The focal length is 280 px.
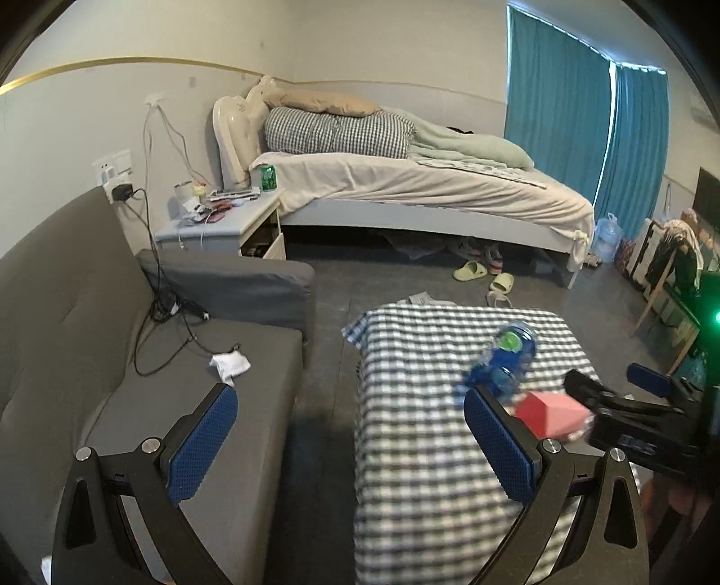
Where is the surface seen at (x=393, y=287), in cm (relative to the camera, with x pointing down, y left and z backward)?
(-10.1, -21.5, -134.8)

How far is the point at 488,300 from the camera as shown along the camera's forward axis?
4.149ft

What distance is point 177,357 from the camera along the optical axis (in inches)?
23.35

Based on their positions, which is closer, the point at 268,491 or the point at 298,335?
the point at 268,491

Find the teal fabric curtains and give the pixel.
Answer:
(585, 126)

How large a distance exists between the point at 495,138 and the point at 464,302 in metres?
1.242

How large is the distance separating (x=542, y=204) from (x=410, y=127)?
2.762ft

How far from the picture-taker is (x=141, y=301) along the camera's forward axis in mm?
620

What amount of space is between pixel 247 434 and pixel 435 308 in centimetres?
41.8

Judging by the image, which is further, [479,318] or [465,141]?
[465,141]

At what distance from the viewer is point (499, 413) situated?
0.277 feet

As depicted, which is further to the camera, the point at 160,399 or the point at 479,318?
the point at 160,399

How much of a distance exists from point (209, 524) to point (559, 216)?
180.3cm

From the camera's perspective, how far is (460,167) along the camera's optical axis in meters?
1.207

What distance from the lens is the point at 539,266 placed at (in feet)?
4.894

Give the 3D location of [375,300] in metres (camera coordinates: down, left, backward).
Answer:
(-0.037, -0.120, -1.266)

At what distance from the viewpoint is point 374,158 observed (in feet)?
3.915

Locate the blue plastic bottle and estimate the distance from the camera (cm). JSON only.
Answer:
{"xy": [503, 365], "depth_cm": 28.3}

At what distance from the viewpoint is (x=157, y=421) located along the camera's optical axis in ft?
1.486
